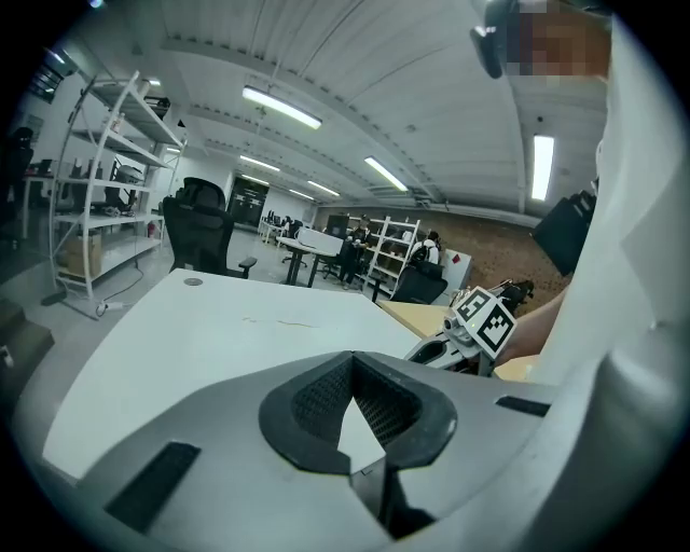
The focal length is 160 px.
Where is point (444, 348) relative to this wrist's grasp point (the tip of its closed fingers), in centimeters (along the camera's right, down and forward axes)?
(14.5, 6.7, 11.4)

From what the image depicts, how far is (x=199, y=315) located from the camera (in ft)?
0.91

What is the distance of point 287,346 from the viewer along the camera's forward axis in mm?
309

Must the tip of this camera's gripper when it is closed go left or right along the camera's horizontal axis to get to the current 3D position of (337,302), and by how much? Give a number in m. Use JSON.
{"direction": "left", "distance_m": 0.049}

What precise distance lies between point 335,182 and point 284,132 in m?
2.46

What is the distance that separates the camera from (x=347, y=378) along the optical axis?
9.6cm

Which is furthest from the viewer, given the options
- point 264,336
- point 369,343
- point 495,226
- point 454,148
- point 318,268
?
point 318,268

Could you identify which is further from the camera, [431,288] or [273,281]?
[273,281]

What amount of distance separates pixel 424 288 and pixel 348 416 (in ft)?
5.28

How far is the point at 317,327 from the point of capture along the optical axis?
0.42 metres

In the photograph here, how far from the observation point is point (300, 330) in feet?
1.25

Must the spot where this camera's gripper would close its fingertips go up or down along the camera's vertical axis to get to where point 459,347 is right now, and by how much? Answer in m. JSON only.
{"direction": "down", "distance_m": 0.056}

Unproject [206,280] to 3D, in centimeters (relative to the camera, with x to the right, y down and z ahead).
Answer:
(-44.5, 2.2, 41.5)

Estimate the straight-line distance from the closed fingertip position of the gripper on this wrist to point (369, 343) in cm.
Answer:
34.4

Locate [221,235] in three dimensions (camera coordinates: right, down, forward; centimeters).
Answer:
(-69.8, -21.1, 75.2)

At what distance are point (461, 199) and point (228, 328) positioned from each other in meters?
4.53

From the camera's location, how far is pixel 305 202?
5706mm

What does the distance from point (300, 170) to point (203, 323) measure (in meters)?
5.84

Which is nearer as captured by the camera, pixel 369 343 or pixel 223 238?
pixel 369 343

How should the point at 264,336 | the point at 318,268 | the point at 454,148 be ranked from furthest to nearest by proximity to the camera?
the point at 318,268 → the point at 454,148 → the point at 264,336

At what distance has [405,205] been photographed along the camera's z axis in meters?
4.25

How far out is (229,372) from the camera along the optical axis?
0.644ft

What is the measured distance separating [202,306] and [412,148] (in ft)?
10.76

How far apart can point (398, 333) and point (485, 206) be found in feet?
13.73

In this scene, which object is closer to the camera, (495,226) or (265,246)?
(495,226)

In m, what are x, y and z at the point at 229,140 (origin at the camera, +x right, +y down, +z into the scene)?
(-3.358, -3.756, 3.186)

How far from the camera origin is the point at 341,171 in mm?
3897
